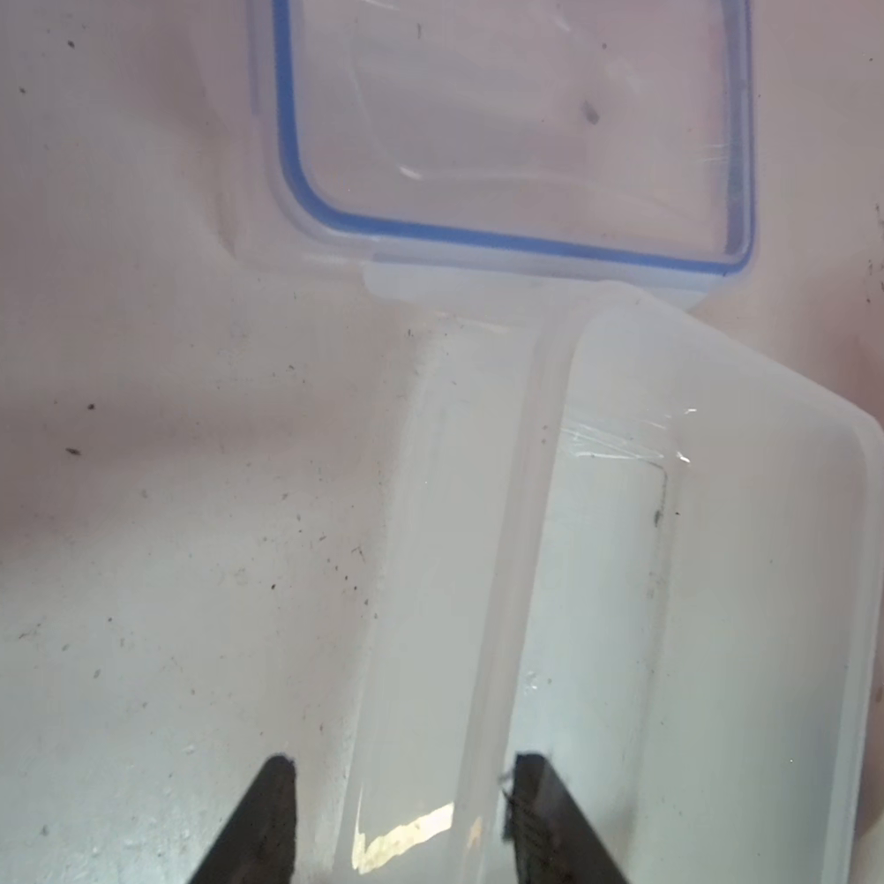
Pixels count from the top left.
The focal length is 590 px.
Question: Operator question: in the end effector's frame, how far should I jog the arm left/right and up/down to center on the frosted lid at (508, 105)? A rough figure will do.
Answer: The gripper should go 0.03 meters to the right and 0.10 meters up.

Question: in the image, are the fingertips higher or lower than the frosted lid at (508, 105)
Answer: In the image, the fingertips appear lower than the frosted lid at (508, 105).

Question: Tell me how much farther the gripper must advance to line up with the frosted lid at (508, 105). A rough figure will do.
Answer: 0.15 meters forward.

